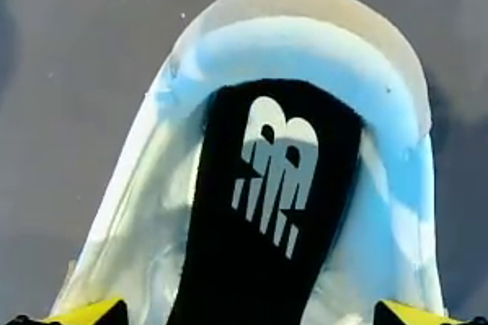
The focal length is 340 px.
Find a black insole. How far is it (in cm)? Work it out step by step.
Location: (273, 177)
Edge pixels: (188, 244), (320, 269)
Span in pixels = √((320 - 188)² + (269 - 244)²) = 134 px
Real span ≈ 5.3 cm
Depth = focal length × real span / span in pixels = 340 × 5.3 / 134 = 13.4 cm
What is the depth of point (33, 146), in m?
0.17
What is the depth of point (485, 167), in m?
0.17
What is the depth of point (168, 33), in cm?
15.8
